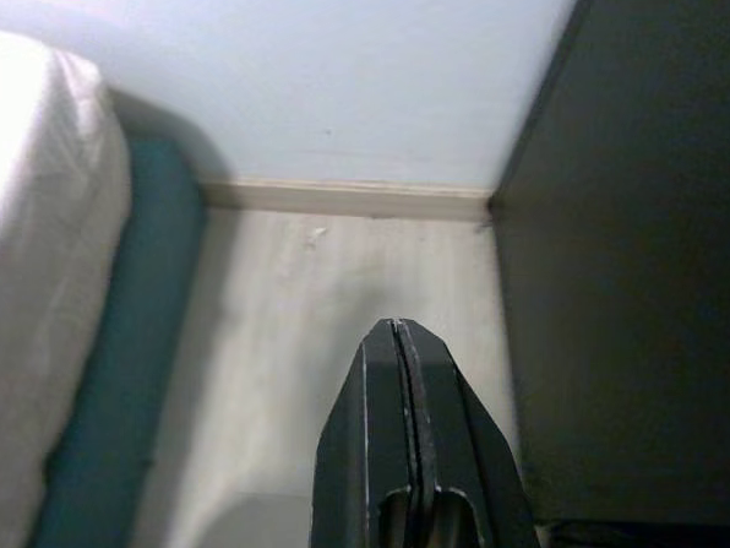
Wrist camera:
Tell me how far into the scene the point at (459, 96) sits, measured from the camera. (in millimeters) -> Approximately 628 millimeters
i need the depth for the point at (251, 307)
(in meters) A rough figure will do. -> Approximately 0.78 meters
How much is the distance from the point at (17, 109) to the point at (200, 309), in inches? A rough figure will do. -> Approximately 15 inches
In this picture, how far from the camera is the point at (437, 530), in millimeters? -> Approximately 69 millimeters
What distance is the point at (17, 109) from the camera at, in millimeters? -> Approximately 455 millimeters
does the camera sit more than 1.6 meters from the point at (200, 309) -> No
